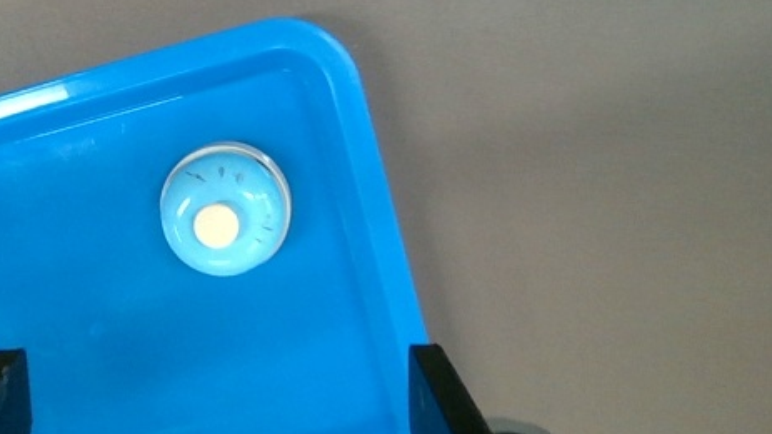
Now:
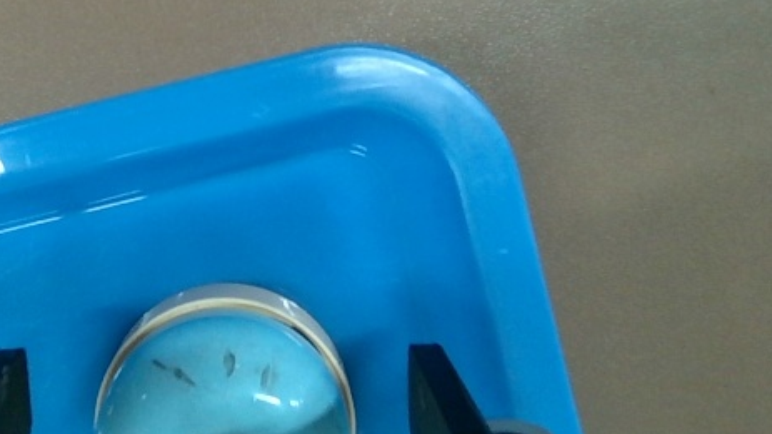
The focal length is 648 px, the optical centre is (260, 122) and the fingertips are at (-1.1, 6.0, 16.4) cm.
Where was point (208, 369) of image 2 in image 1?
[211, 174]
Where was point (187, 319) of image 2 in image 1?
[202, 155]
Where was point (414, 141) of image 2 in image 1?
[313, 68]
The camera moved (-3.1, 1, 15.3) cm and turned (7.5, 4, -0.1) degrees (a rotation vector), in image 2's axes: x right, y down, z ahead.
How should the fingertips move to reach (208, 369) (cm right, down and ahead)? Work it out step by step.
Match in image 1: (211, 174)
Lens distortion: small
Corrected for the turn = (211, 174) rotated by (-7.5, -4, 0.1) degrees = (164, 261)
Parallax in y = 261 - 369 = -108 px
Pixels from centre = 261 - 122 = 139 px
Depth = (focal length * move down - pixels from centre * move ahead) / parallax = (648 * 1 - 139 * 15.3) / (-108) = (648 - 2126.7) / (-108) = -1478.7 / (-108) = 13.7 cm
Right of the camera = (x - centre x) * depth / focal length = (208 - 260) * 13.7 / 648 = -1.1 cm
Down from the camera = (y - centre y) * depth / focal length = (369 - 122) * 13.7 / 648 = 5.2 cm
From the fingertips = (right, down, depth) - fingertips = (-1.1, 5.2, 13.7) - (-1.1, 6.0, 16.4) = (0.0, -0.8, -2.7) cm
Would closing now pinch that exact spot? maybe
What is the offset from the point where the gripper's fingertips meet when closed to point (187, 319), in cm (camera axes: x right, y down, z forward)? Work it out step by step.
Match in image 1: (202, 155)
Lens distortion: small
Corrected for the turn = (202, 155) rotated by (-7.5, -4, 0.1) degrees = (155, 242)
Parallax in y = 242 - 319 = -77 px
Pixels from centre = 242 - 122 = 120 px
Depth = (focal length * move down - pixels from centre * move ahead) / parallax = (648 * 1 - 120 * 15.3) / (-77) = (648 - 1836) / (-77) = -1188 / (-77) = 15.4 cm
Right of the camera = (x - centre x) * depth / focal length = (187 - 260) * 15.4 / 648 = -1.7 cm
Down from the camera = (y - centre y) * depth / focal length = (319 - 122) * 15.4 / 648 = 4.7 cm
From the fingertips = (right, down, depth) - fingertips = (-1.7, 4.7, 15.4) - (-1.1, 6.0, 16.4) = (-0.6, -1.3, -1.0) cm
Would closing now pinch that exact spot? maybe
